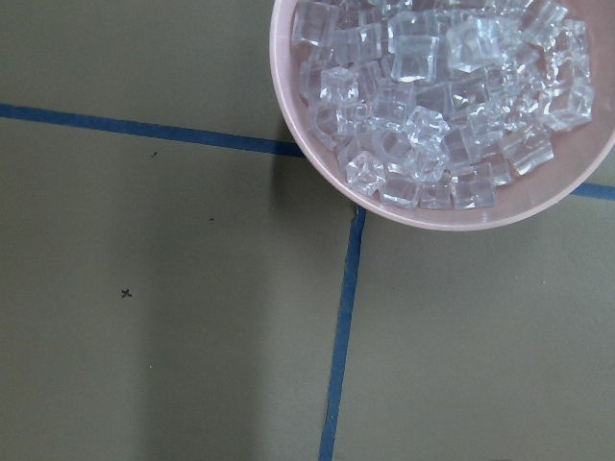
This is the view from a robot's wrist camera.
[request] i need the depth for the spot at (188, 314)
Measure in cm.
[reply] 34.0 centimeters
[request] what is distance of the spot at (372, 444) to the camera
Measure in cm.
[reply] 34.1 centimeters
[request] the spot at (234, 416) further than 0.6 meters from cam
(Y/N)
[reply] N
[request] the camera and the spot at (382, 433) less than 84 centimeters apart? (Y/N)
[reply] Y
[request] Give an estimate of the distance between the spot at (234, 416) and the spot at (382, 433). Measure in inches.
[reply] 4.5 inches
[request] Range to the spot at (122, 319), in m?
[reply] 0.340 meters
